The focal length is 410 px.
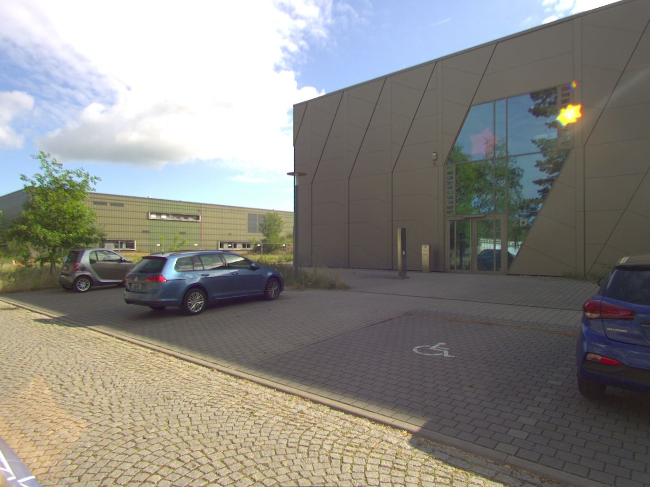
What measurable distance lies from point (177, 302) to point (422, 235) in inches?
528

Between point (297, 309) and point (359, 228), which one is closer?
point (297, 309)

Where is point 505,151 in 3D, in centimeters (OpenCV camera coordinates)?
(761, -376, 1725)

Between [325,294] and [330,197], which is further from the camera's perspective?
[330,197]

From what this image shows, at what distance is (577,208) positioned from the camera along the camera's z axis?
1565 cm

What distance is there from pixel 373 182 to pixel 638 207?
1107 cm

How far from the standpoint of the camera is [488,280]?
610 inches

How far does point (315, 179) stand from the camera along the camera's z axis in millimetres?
23990

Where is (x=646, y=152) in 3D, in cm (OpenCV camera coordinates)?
(1119, -308, 1439)

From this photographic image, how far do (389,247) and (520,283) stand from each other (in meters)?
7.65

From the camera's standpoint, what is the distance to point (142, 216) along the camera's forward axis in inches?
2845

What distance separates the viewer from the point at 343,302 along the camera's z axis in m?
10.8

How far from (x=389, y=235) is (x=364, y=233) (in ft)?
5.16

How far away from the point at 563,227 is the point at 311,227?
12987mm

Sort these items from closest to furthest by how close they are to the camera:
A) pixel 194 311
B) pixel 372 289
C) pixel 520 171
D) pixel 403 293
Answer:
pixel 194 311 → pixel 403 293 → pixel 372 289 → pixel 520 171

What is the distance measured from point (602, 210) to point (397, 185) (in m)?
8.67

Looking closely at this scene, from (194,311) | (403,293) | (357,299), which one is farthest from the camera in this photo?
(403,293)

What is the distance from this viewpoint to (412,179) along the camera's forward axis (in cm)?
2007

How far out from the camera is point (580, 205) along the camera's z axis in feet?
51.2

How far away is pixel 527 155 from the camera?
55.2 ft

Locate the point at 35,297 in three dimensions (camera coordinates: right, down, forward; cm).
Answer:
(-980, 179, 1350)

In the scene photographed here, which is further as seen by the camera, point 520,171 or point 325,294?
point 520,171

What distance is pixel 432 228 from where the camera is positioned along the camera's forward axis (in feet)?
63.2
